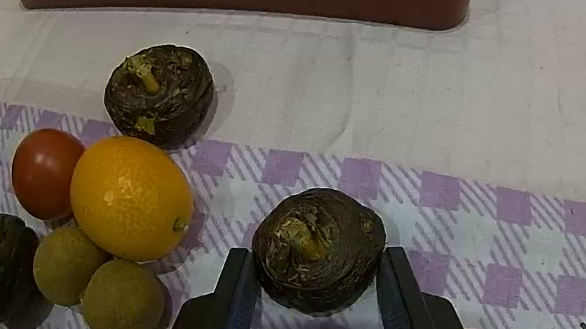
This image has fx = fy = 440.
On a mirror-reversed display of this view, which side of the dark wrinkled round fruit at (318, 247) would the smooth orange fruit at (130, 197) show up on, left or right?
right

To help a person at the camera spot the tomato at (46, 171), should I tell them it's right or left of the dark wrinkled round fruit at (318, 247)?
left

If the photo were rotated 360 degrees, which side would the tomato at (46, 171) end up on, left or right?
left

